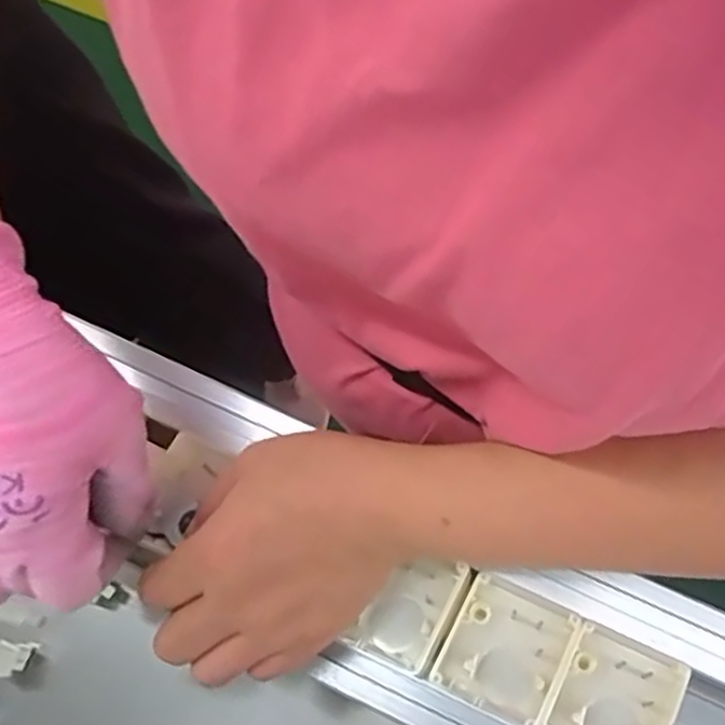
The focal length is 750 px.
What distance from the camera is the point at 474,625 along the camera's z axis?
0.316m

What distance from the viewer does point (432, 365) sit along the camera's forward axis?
30.6 centimetres

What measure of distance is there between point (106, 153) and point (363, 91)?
83.0cm

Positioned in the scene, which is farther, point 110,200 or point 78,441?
point 110,200

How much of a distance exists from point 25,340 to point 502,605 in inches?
8.26

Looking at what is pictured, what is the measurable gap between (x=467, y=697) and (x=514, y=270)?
184 millimetres

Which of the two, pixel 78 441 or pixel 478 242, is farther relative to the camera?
pixel 78 441

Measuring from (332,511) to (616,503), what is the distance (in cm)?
11.2

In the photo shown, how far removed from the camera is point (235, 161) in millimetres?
250

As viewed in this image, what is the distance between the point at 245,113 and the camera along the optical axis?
9.38 inches

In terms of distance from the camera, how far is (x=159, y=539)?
34.7cm

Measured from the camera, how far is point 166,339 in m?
1.074

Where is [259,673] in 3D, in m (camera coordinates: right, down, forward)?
(-0.040, 0.129, 0.308)

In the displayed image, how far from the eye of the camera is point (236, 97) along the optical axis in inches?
9.32

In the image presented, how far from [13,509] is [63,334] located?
0.064 m

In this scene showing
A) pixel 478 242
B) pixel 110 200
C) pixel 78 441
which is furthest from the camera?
pixel 110 200

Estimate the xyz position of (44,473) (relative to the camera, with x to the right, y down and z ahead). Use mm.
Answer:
(-105, 40, 280)

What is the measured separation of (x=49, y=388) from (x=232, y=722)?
2.287 ft

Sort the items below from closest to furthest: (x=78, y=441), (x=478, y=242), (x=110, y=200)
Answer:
(x=478, y=242) → (x=78, y=441) → (x=110, y=200)

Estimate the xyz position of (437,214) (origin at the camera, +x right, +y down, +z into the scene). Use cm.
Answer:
(2.4, -4.3, 22.7)

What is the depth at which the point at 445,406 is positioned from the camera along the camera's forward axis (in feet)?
1.175

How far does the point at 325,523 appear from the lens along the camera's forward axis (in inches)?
11.42
